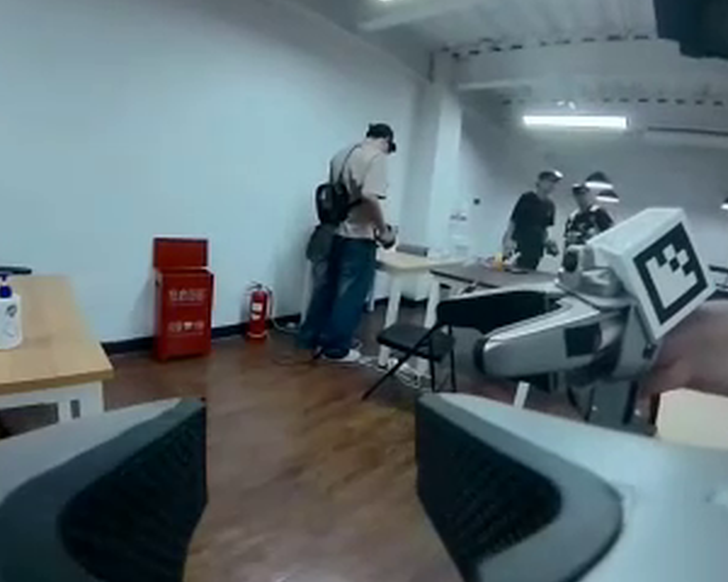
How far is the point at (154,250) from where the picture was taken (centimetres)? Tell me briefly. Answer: From where the picture was taken, the point at (154,250) is about 169.8 cm away.
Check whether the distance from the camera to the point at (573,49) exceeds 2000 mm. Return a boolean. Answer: true
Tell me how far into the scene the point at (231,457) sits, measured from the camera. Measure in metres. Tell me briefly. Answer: From where the picture was taken, the point at (231,457) is about 1.231 m away.
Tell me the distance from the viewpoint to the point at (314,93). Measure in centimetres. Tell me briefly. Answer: Along the camera's viewing axis, the point at (314,93) is 217.4 cm out.
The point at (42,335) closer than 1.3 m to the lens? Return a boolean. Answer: true
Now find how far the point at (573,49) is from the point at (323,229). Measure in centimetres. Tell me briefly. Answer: The estimated distance from the point at (573,49) to the point at (323,229) is 268.8 cm.
